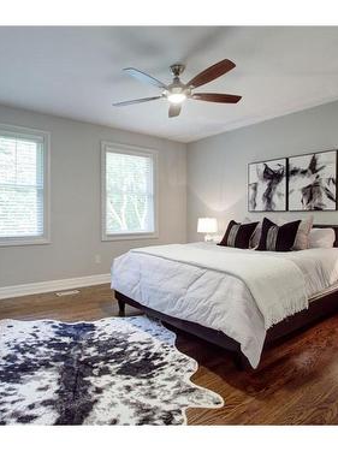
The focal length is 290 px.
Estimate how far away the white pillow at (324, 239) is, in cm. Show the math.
Endpoints: (309, 238), (335, 238)
Real size ≈ 31.8 cm
Size in the image = 335 − 309 = 26 px
Distance from the camera = focal length × real size ÷ size in the image = 290 × 31.8 ÷ 26 = 354.7 cm
